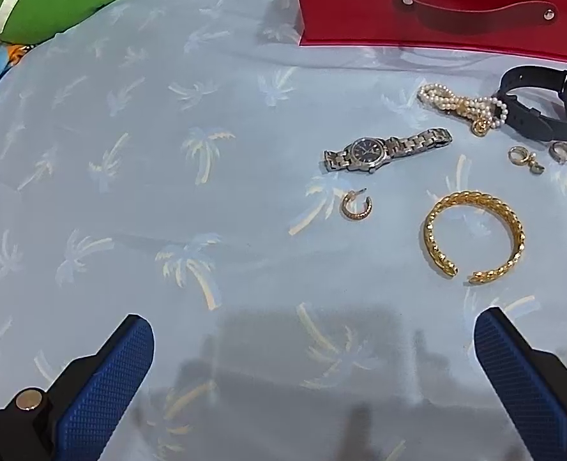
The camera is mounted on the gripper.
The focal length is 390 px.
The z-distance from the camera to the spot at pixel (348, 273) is 21.3 cm.
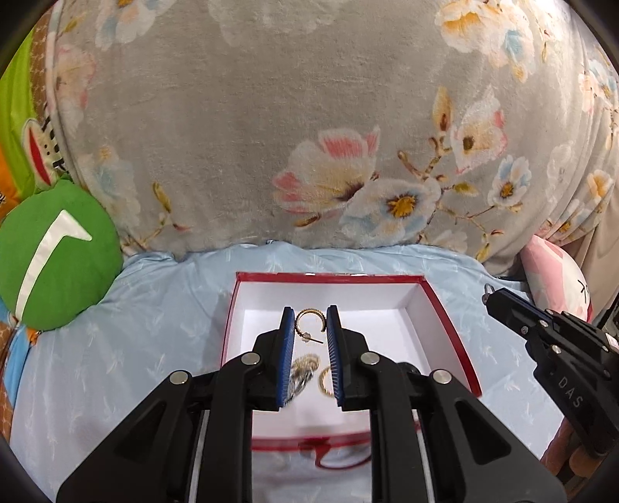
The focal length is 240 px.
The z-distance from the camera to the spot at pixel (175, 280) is 41.5 cm.
